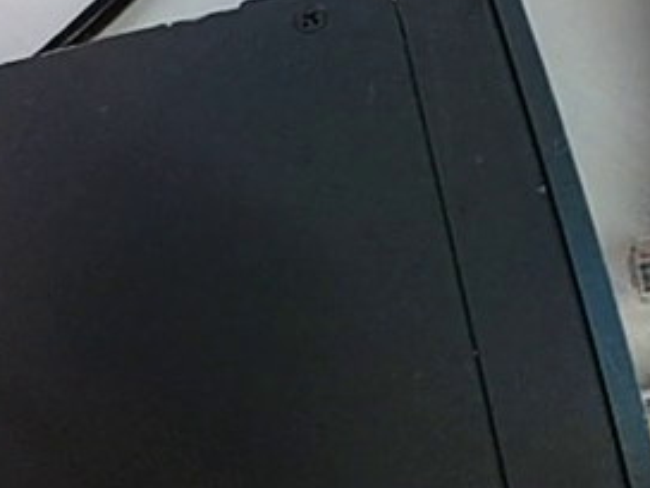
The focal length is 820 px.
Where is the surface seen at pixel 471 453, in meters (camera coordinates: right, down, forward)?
(0.019, 0.028, 0.104)

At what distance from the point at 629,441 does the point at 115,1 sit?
0.154 m

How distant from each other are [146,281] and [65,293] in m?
0.013

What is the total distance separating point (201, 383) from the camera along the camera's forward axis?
0.369ft

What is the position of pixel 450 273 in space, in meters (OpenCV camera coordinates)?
(0.017, 0.004, 0.113)

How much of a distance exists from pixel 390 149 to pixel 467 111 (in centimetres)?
1.3

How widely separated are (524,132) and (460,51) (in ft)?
0.057

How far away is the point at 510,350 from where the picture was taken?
10.8cm

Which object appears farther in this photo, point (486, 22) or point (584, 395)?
point (486, 22)

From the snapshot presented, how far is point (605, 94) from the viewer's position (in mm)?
167

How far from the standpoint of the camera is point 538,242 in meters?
0.112

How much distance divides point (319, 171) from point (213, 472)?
46 mm

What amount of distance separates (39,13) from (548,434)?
0.164 meters

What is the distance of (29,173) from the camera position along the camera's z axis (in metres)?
0.128

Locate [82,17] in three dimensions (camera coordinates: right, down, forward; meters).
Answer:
(-0.060, -0.054, 0.189)

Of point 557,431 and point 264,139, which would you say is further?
point 264,139

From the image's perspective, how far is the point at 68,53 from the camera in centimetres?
13.6

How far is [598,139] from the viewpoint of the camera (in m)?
0.163

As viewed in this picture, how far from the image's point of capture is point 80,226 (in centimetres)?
12.4

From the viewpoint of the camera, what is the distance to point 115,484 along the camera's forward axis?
10.9 centimetres

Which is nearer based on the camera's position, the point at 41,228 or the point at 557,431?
the point at 557,431
